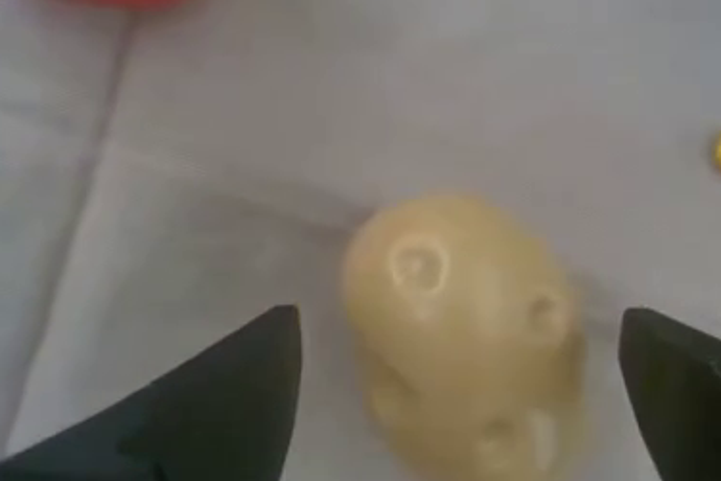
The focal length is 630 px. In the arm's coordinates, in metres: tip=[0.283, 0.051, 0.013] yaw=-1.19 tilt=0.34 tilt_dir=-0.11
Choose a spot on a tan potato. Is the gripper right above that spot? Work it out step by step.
Tan potato: at (459, 299)
Spot straight below the gripper: (452, 351)
Error right in the picture ≈ 0.001 m
Error up in the picture ≈ 0.009 m
Picture right, in the arm's axes = (cos(yaw), sin(yaw)) = (cos(-1.19), sin(-1.19)) = (0.372, -0.928)
Picture up, in the arm's axes = (-sin(yaw), cos(yaw)) = (0.928, 0.372)
Move = error right · picture right + error up · picture up = 0.001 · (0.372, -0.928) + 0.009 · (0.928, 0.372) = (0.009, 0.002) m
Goal = tip + move = (0.283, 0.051) + (0.009, 0.002) = (0.292, 0.053) m
Length of the move = √(0.009² + 0.002²) = 0.009 m
Lined up (within 0.02 m)? 0.009 < 0.02, so yes
